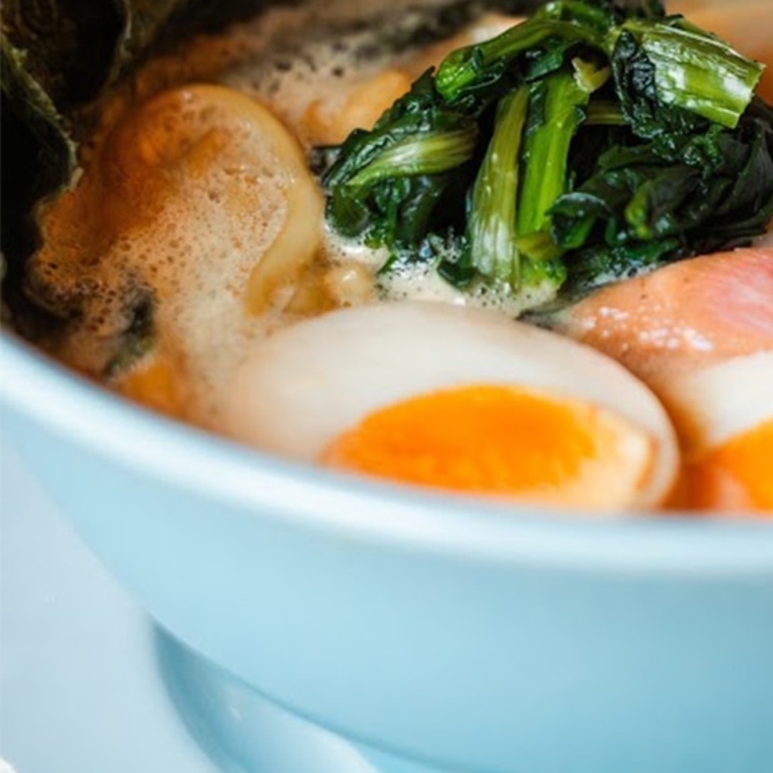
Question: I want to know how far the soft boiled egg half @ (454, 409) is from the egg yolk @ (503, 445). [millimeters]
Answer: 9 mm

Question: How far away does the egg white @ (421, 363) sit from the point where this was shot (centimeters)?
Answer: 34.4 cm

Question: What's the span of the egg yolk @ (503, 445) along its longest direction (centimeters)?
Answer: 3.5 cm

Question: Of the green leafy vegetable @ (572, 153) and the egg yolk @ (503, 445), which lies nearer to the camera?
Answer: The egg yolk

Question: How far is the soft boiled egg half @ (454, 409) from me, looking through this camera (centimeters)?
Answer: 33.5 cm

